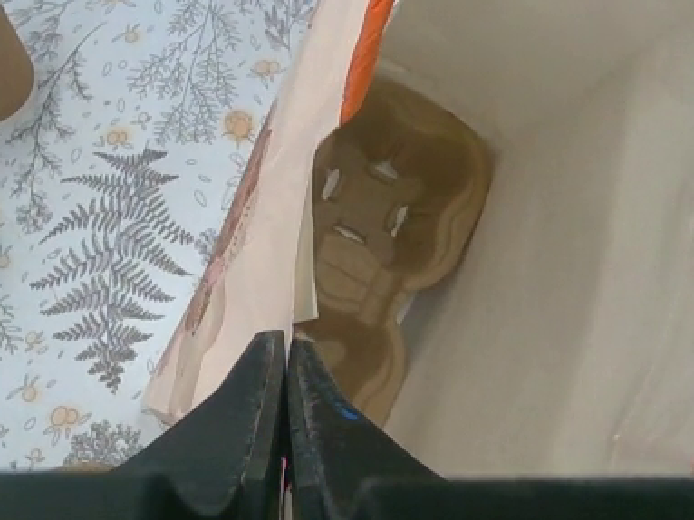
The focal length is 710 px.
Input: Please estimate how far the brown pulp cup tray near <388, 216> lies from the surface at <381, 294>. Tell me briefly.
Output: Estimated: 45 mm.
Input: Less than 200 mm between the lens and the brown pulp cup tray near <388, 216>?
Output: nope
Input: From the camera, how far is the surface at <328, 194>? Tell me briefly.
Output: Approximately 392 mm.
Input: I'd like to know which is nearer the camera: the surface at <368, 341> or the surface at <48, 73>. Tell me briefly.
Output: Going with the surface at <368, 341>.
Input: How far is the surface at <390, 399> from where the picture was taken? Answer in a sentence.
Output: Its depth is about 383 mm.
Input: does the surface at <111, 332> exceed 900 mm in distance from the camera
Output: nope
